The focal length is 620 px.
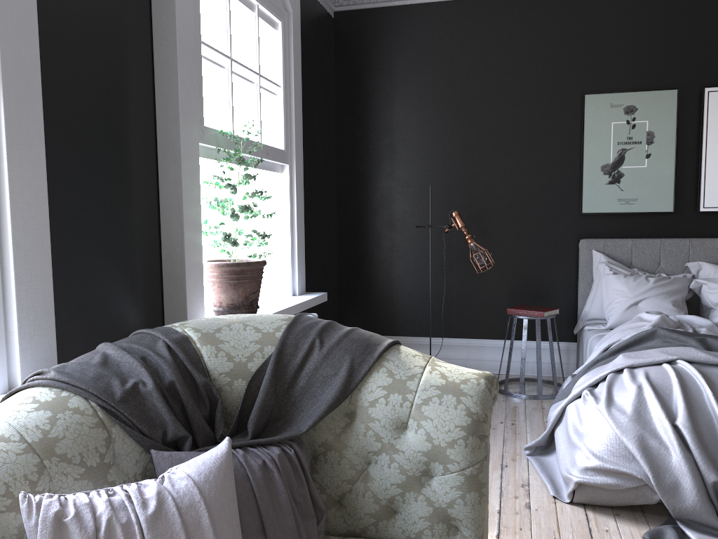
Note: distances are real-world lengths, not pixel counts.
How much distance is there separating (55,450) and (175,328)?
0.62 m

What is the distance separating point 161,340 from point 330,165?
4.27m

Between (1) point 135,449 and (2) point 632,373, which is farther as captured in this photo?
(2) point 632,373

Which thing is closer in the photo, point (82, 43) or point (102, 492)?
point (102, 492)

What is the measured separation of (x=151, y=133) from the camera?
121 inches

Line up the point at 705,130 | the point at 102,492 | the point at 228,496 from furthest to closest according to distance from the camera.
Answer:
the point at 705,130 → the point at 228,496 → the point at 102,492

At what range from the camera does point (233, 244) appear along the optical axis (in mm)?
3443

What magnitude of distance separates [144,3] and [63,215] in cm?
121

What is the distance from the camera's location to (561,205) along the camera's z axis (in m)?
5.74

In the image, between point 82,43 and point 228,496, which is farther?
point 82,43

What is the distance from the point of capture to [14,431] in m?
1.53

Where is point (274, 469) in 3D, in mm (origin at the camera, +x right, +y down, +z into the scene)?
(-251, 559, 1850)

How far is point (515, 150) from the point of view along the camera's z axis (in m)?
5.80

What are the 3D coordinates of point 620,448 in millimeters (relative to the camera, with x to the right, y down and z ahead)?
(1302, 828, 3100)

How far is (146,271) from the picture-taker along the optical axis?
3.06m

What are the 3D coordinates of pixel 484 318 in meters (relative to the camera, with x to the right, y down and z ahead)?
(1.22, 0.36, 6.01)

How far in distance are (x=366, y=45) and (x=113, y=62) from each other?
12.1 feet

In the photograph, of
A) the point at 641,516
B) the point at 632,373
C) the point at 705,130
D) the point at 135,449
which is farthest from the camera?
the point at 705,130

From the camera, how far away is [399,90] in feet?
19.7

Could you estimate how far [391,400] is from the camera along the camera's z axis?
2079mm

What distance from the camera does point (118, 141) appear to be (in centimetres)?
283

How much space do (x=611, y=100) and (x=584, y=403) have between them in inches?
128

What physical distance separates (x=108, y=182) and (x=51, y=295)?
715 mm
